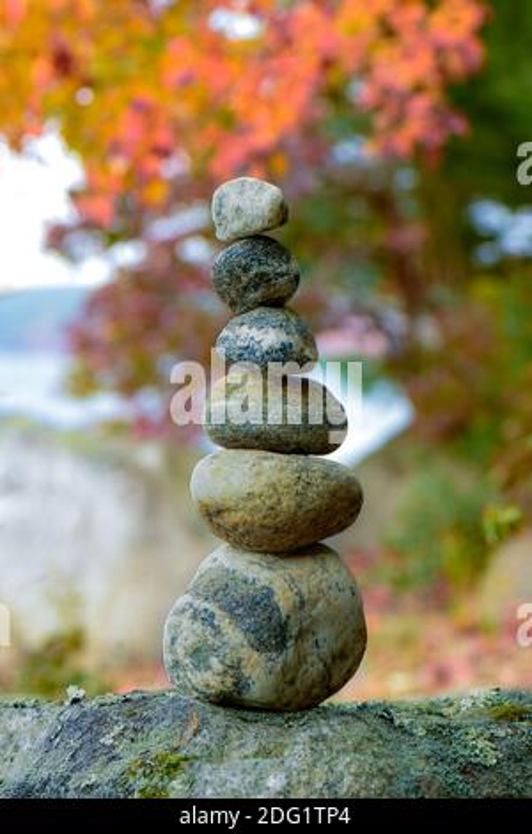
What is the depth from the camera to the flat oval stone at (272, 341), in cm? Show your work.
Edges: (215, 343), (315, 341)
Physical size across the line of sight ≈ 26.2 cm
Size in the image = √((315 − 215)² + (343 − 341)²) = 100 px
Focal length ≈ 1160 px
Distance from the camera = focal length × physical size ÷ size in the image = 1160 × 26.2 ÷ 100 = 303.9 cm
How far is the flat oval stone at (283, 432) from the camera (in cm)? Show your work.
Edges: (209, 426), (344, 438)
Physical size across the line of sight ≈ 35.4 cm
Size in the image = √((344 − 209)² + (438 − 426)²) = 136 px
Distance from the camera = focal length × physical size ÷ size in the image = 1160 × 35.4 ÷ 136 = 301.9 cm
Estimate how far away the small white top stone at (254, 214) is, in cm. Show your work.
Edges: (210, 210), (288, 210)
Physical size across the line of sight ≈ 20.4 cm
Size in the image = 288 − 210 = 78 px
Distance from the camera = focal length × physical size ÷ size in the image = 1160 × 20.4 ÷ 78 = 303.4 cm
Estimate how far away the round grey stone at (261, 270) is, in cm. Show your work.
Edges: (212, 274), (300, 274)
Physical size across the line of sight ≈ 23.3 cm
Size in the image = 300 − 212 = 88 px
Distance from the camera = focal length × physical size ÷ size in the image = 1160 × 23.3 ÷ 88 = 307.1 cm
